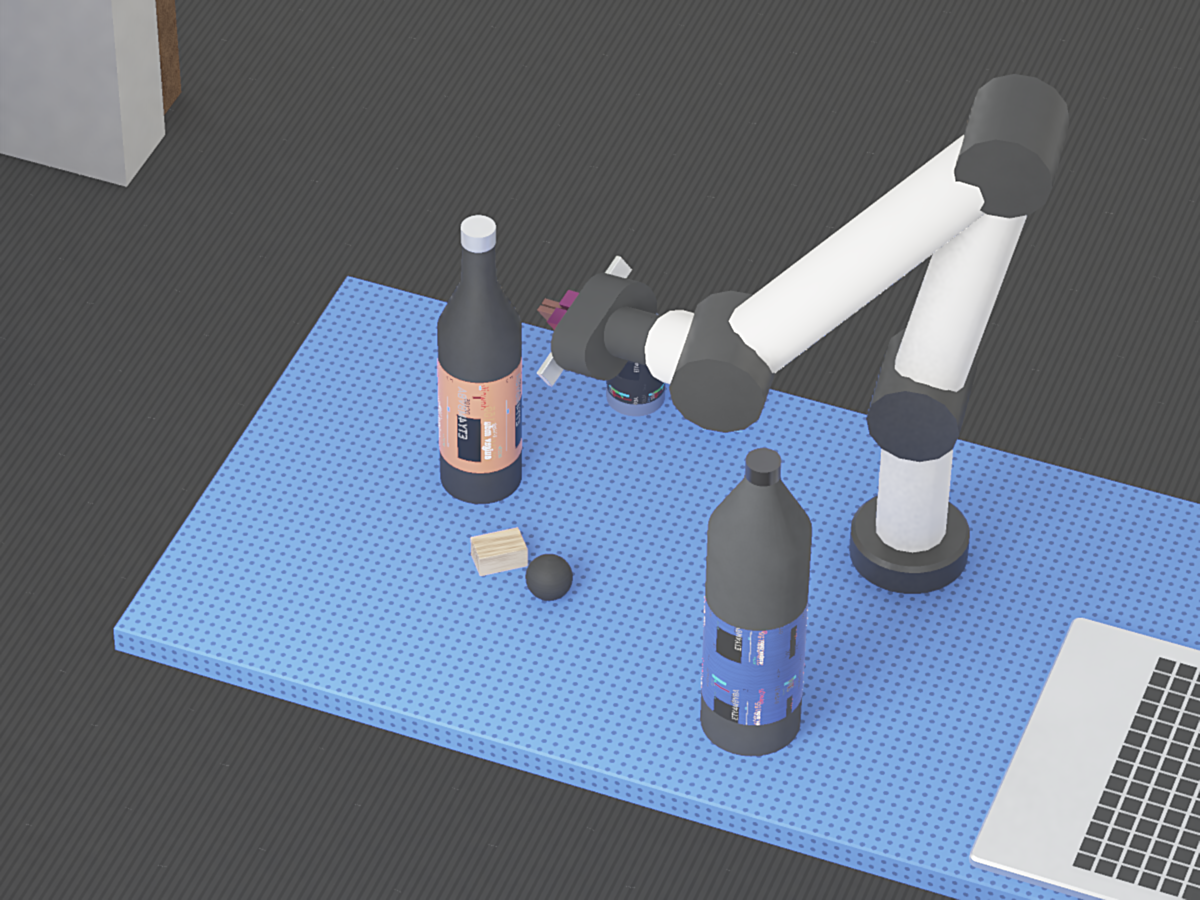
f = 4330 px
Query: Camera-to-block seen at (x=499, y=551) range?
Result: 3.89m
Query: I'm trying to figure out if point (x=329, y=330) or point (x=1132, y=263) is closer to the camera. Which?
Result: point (x=329, y=330)
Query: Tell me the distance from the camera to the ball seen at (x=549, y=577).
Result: 3.85m
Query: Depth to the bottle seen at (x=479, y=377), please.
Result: 3.86m
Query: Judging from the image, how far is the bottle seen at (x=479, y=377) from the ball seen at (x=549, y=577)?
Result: 0.19m
